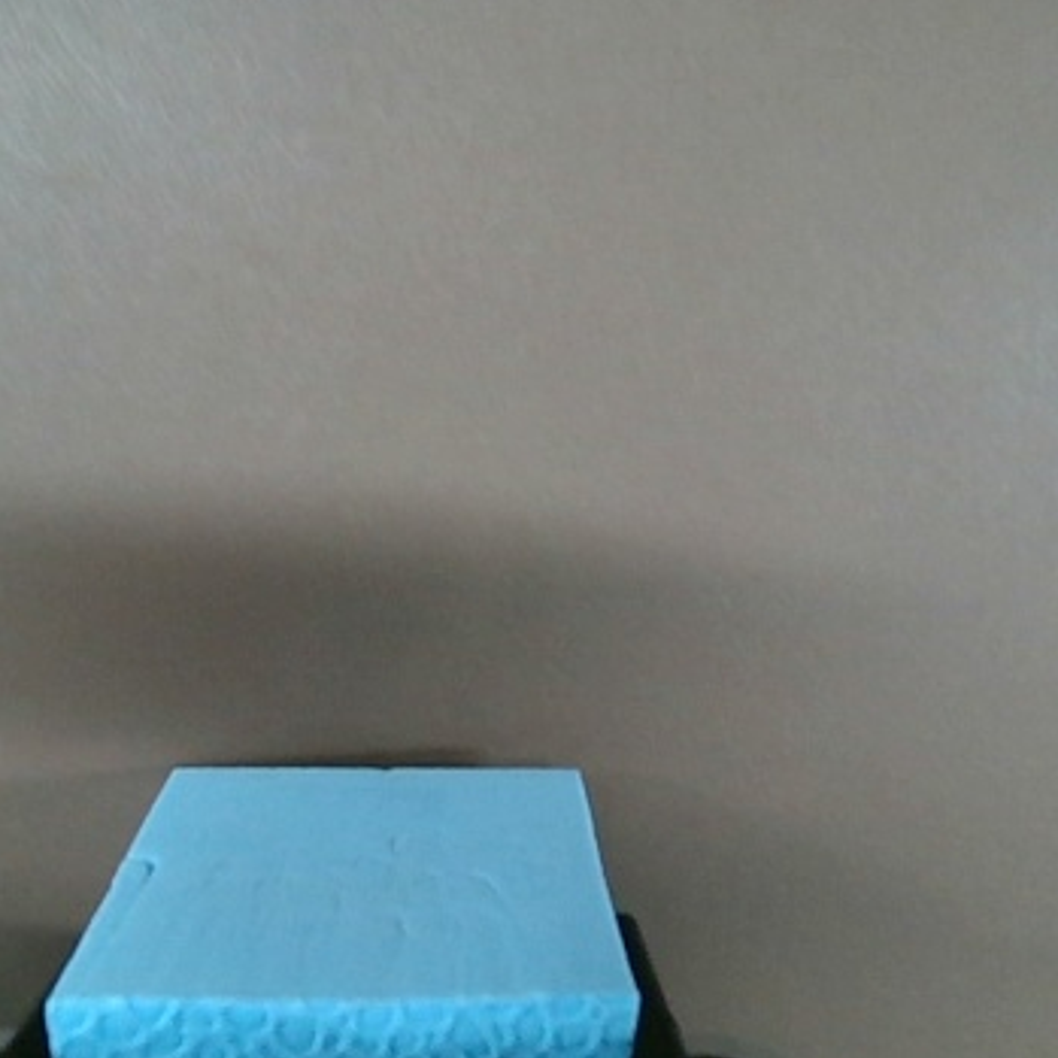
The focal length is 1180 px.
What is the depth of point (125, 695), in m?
0.166
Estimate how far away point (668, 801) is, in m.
0.185
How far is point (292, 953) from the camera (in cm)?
12.1
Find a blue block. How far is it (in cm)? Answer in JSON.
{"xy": [347, 1004], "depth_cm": 11.3}
